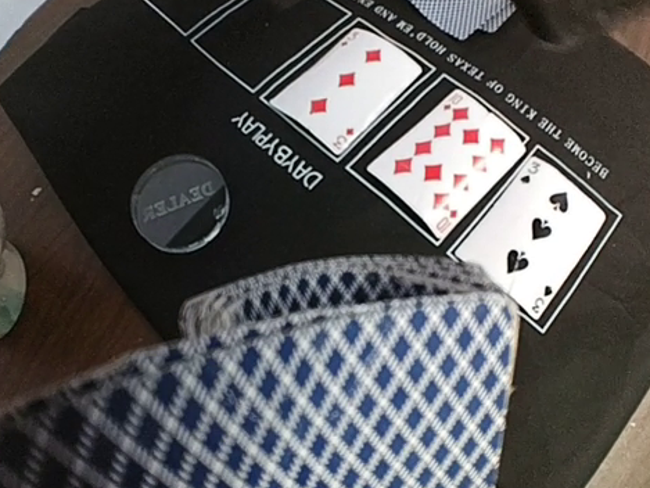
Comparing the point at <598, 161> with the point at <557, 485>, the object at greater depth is the point at <598, 161>.
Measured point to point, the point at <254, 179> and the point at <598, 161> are 21.8cm apart.
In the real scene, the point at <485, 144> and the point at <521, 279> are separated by 8.4cm, point to point.
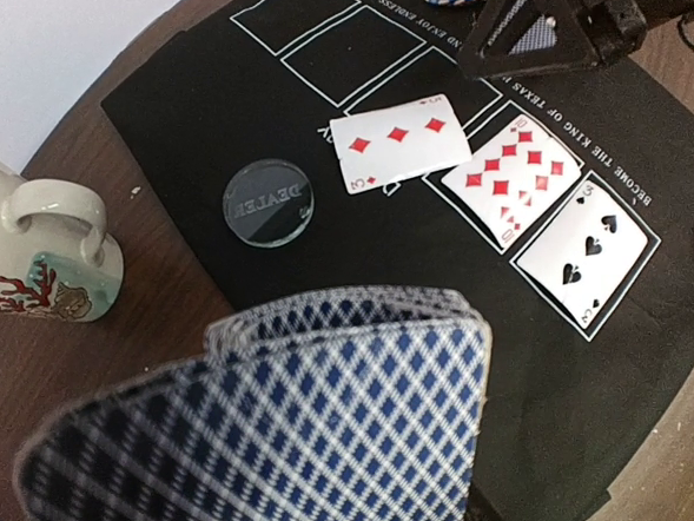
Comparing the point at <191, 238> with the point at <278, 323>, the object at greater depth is the point at <191, 238>.
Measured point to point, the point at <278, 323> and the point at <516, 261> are 19.6cm apart.
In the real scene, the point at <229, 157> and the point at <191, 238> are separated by 6.4cm, point to point.
